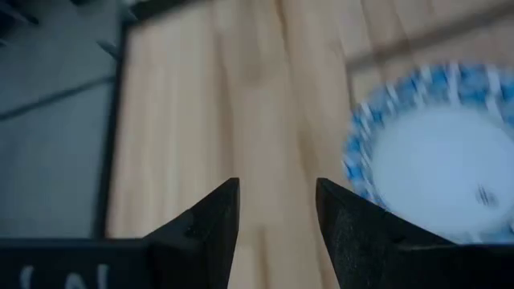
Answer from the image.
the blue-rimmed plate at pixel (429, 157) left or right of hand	right
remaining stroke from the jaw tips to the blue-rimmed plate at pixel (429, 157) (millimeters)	150
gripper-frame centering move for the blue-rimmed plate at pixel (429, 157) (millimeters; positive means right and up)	165, -45
